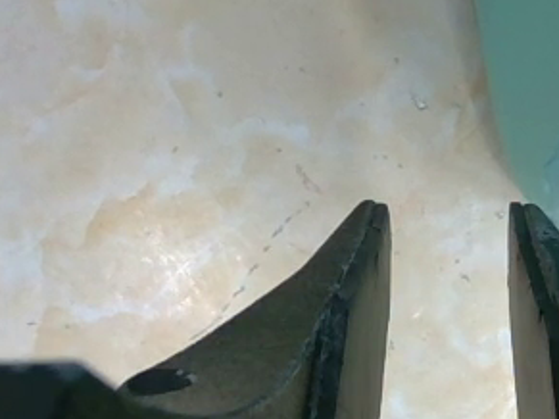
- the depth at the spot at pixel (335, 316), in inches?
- I'd say 4.0 in.
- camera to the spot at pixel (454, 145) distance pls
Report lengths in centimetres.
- Somewhere near 24.5 cm.
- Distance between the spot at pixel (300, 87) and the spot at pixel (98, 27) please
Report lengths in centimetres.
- 5.3 cm
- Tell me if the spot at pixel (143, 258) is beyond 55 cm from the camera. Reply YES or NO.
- NO.
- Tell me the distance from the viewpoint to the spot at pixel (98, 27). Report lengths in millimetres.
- The spot at pixel (98, 27) sits about 214 mm away.
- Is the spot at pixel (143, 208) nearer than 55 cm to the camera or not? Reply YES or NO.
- YES.
